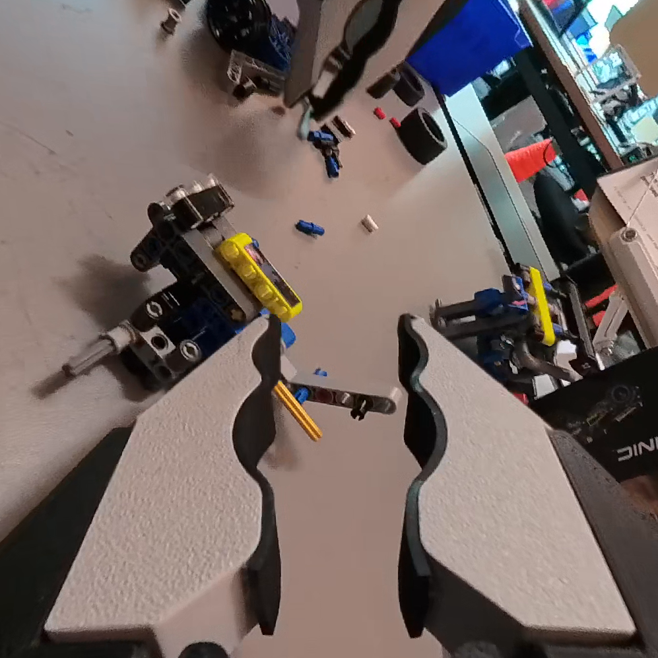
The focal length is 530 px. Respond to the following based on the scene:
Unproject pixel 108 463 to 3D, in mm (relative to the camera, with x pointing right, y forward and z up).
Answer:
(-35, 85, -22)

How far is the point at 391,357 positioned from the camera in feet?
0.95

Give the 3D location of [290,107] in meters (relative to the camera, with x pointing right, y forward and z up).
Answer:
(-0.023, 0.332, 0.132)

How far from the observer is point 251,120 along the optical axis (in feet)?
1.00

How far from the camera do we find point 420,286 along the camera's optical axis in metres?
0.36

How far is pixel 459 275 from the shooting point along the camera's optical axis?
41.8 cm

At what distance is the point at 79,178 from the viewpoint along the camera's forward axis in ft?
0.65

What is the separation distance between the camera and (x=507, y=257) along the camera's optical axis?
54.7cm

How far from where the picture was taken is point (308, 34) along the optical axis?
11.79 inches

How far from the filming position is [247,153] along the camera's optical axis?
0.936 feet

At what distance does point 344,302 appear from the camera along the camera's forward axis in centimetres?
28.3

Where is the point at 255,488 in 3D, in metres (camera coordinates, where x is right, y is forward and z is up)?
(-0.011, 0.080, -0.025)
